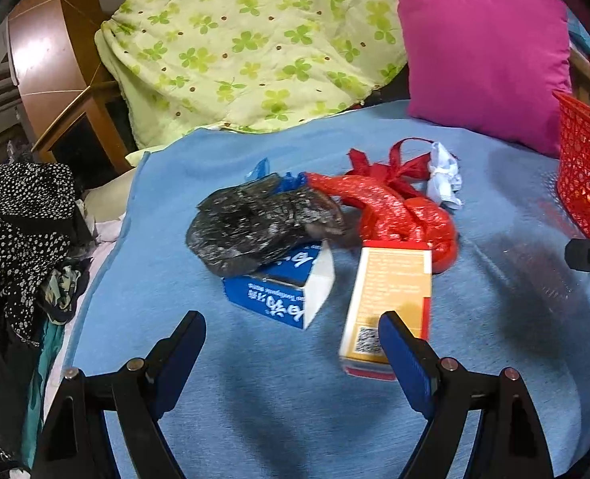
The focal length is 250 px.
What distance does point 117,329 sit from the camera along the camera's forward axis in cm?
24.1

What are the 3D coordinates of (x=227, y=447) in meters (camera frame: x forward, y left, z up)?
(0.123, 0.047, -0.146)

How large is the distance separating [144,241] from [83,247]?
0.264 m

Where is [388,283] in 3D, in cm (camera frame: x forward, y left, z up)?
(13.5, -5.5, -2.6)

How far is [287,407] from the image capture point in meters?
0.140

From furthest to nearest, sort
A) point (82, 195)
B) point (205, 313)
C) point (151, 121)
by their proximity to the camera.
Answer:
point (151, 121) > point (82, 195) > point (205, 313)

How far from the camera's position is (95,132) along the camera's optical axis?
0.632 metres

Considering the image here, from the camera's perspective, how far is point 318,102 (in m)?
0.723

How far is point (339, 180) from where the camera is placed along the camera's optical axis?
0.584 ft

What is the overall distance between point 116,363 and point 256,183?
0.836 ft

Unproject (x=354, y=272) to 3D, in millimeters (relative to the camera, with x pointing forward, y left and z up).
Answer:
(211, -52, -29)

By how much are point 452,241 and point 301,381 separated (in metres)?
0.153

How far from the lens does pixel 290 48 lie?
71.0 cm

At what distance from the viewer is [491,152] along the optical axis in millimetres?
287

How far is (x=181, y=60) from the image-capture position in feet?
2.194

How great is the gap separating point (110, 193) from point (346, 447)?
841 mm

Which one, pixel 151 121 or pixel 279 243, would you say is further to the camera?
pixel 151 121

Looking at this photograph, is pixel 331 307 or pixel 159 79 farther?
pixel 159 79

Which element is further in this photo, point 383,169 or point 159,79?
point 159,79

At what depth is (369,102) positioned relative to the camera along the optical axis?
751 millimetres

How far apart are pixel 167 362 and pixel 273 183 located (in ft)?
0.550

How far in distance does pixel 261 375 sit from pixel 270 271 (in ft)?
0.266

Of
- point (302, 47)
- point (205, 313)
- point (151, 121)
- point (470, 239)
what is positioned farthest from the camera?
point (151, 121)
